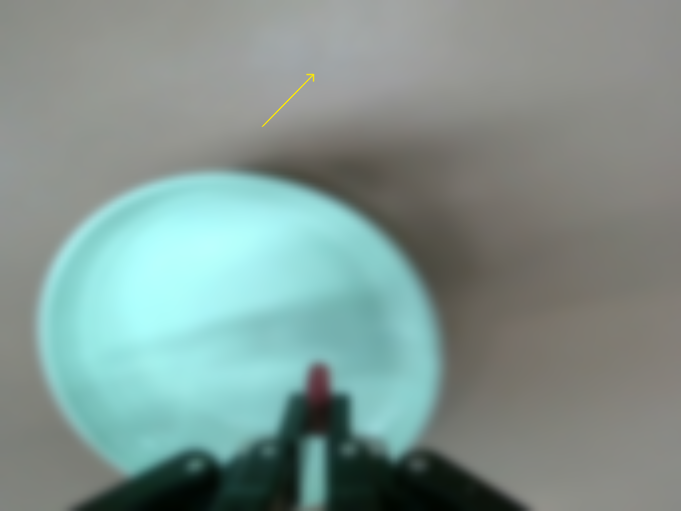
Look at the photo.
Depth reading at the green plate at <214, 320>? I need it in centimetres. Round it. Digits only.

22

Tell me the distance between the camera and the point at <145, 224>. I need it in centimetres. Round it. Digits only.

19

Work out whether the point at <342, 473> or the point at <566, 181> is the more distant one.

point at <566, 181>

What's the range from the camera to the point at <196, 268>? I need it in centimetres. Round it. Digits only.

20

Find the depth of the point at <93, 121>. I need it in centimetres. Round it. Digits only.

19

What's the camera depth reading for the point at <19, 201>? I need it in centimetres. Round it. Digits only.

20

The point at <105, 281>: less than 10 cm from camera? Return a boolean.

false

